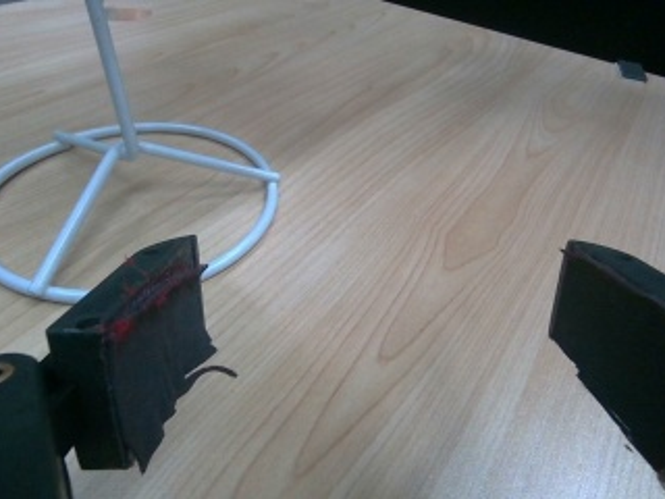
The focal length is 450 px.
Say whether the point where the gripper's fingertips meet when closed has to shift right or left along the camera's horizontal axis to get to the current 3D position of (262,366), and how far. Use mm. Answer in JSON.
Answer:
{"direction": "left", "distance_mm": 35}

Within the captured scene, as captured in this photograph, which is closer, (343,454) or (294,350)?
(343,454)

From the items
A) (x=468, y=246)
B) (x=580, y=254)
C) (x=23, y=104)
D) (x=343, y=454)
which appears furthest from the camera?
(x=23, y=104)

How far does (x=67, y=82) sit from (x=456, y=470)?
13.21 inches

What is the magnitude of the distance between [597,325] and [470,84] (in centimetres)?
32.3

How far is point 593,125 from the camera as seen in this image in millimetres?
326

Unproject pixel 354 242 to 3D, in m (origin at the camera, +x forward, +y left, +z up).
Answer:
(0.210, -0.010, 0.003)

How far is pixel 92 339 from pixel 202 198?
168 millimetres

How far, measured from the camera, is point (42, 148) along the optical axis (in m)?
0.238

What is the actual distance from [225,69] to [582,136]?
0.869 ft

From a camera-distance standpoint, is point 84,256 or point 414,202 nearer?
point 84,256

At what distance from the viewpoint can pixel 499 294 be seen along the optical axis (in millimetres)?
192

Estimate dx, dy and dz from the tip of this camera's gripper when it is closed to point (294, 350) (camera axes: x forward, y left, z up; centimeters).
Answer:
(5.0, 2.5, -2.9)

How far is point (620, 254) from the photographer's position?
0.287ft

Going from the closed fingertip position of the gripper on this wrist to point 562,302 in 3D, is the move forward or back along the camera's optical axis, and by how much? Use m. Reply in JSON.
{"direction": "back", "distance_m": 0.018}

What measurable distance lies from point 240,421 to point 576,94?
371 mm

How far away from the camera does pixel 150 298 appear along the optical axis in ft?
0.254

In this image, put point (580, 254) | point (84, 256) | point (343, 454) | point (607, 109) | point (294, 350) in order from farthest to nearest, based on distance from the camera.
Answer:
point (607, 109) → point (84, 256) → point (294, 350) → point (343, 454) → point (580, 254)

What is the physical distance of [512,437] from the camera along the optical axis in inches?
5.69

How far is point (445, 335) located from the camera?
0.568ft

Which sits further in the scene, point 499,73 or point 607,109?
point 499,73

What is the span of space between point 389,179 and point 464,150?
0.208 ft

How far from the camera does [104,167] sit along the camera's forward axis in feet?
0.622

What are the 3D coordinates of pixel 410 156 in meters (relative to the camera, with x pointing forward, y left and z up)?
(0.270, -0.047, 0.055)

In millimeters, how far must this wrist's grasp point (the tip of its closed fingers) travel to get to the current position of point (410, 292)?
79

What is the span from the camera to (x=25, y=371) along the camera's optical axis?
61mm

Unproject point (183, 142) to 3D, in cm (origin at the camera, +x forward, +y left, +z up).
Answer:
(26.2, 8.6, 6.2)
